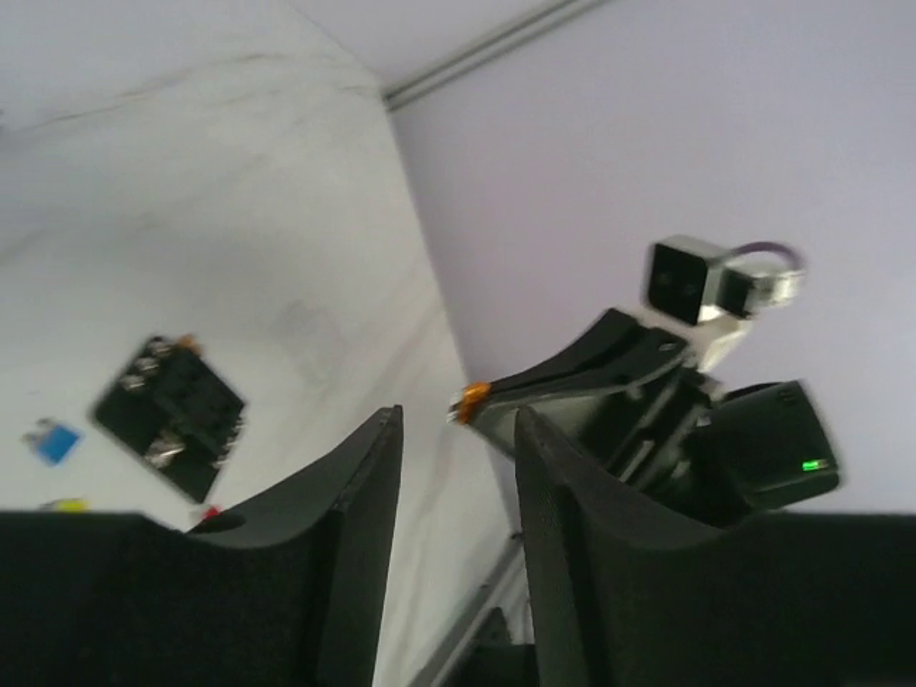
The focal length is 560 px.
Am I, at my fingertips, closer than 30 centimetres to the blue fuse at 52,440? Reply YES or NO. YES
